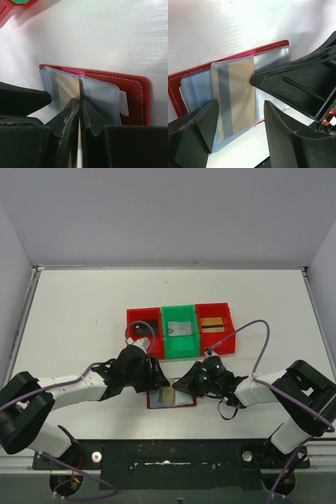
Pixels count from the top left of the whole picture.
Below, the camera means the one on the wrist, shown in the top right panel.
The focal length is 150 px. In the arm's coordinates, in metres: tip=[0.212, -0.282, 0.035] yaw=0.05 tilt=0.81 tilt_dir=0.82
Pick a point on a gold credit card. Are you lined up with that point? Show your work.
Gold credit card: at (238, 94)
Spot straight below the gripper: (227, 94)
Error right in the picture ~ 0.014 m
Error up in the picture ~ -0.004 m
Picture right, in the arm's axes = (cos(yaw), sin(yaw)) = (cos(0.05), sin(0.05)) = (0.999, 0.050)
Picture up, in the arm's axes = (-sin(yaw), cos(yaw)) = (-0.050, 0.999)
Move = error right * picture right + error up * picture up = 0.014 * (0.999, 0.050) + (-0.004) * (-0.050, 0.999) = (0.014, -0.003) m
New position = tip + move = (0.212, -0.282) + (0.014, -0.003) = (0.226, -0.285) m
Distance to move = sqrt(0.014**2 + (-0.003)**2) = 0.014 m
Lined up (within 0.02 m)? 0.014 < 0.02, so yes
